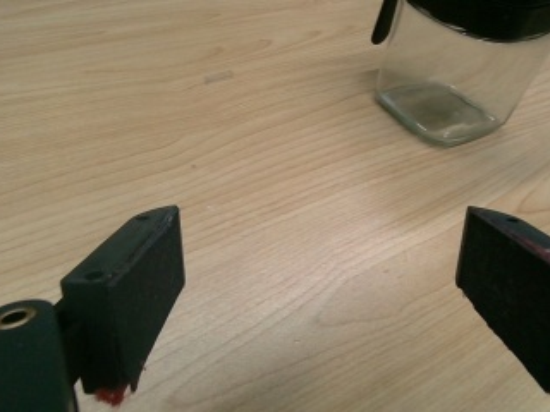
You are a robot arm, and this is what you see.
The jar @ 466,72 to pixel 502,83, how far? 2.2 cm
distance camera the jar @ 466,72 20.4 cm
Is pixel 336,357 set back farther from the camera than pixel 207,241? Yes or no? no
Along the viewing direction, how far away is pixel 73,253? 16.1 cm
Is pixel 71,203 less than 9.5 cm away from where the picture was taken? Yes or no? no
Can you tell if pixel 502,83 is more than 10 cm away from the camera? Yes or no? yes
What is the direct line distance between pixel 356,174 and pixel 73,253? 14.3 cm
